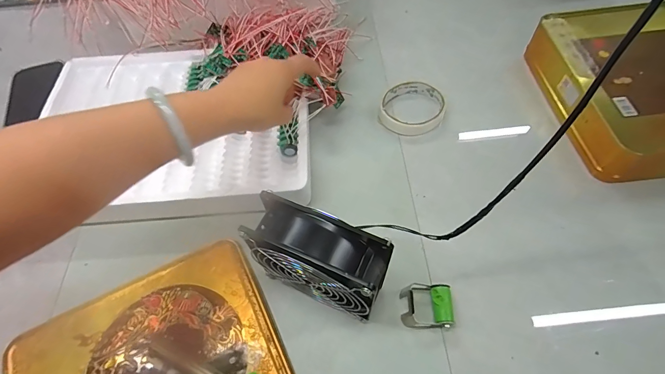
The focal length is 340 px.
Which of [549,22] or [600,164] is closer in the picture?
[600,164]

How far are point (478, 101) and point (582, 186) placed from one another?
170 mm

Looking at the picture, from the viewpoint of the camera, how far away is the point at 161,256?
0.404m

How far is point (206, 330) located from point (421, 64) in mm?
461

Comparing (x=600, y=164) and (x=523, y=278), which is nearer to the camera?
(x=523, y=278)

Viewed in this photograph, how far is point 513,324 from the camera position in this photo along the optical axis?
328mm

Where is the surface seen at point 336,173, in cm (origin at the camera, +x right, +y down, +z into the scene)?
(0.5, -1.7, 42.6)

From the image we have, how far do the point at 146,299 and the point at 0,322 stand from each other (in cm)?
16.2

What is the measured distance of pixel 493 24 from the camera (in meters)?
0.561

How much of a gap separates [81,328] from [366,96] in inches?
17.03

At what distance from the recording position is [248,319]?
33.7cm

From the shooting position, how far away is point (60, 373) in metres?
0.318

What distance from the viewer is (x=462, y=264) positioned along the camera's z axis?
14.40 inches

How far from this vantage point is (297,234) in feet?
0.946

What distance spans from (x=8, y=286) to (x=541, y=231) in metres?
0.590

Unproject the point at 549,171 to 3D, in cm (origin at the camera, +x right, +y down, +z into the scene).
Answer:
(26.4, -1.8, 41.9)

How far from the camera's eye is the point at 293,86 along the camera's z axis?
1.282 ft

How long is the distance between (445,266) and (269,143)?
0.258m

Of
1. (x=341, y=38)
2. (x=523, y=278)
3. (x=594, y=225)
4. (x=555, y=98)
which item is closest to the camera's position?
(x=523, y=278)

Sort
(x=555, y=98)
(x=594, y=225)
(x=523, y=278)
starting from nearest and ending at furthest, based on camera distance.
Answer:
(x=523, y=278) < (x=594, y=225) < (x=555, y=98)

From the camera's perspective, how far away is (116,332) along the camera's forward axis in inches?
13.16

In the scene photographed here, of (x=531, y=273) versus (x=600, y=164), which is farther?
(x=600, y=164)

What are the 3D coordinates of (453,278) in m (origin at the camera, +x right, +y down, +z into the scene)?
(0.126, 0.095, 0.358)
